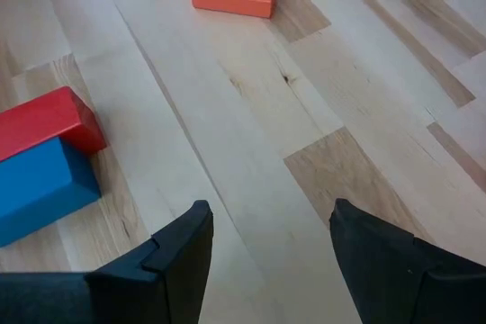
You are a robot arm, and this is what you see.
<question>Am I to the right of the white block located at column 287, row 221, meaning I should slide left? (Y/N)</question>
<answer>No white block in view.</answer>
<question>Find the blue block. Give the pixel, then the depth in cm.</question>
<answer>column 20, row 198, 13.8 centimetres</answer>
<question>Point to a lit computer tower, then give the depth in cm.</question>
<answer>No lit computer tower visible.</answer>
